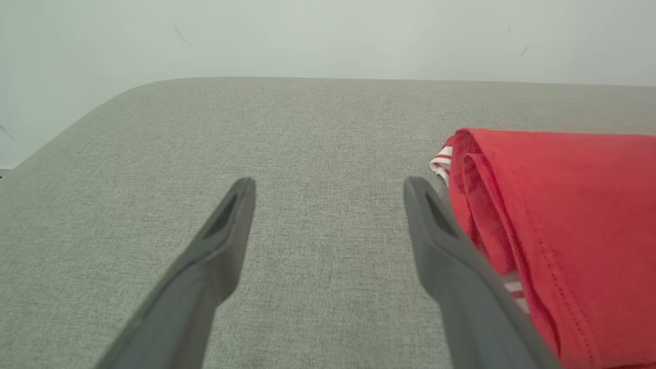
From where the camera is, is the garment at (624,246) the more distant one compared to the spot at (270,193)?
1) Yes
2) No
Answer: 2) No
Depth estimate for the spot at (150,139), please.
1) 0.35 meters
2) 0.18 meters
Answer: 1) 0.35 meters
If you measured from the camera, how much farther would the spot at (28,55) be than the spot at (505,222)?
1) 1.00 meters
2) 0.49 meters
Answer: 2) 0.49 meters
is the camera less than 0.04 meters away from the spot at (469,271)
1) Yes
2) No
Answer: 2) No
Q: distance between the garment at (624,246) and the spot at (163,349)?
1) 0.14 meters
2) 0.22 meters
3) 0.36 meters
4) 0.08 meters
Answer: 2) 0.22 meters
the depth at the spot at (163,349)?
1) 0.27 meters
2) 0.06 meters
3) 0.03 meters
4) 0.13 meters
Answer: 2) 0.06 meters
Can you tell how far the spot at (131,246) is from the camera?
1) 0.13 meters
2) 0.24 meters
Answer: 2) 0.24 meters
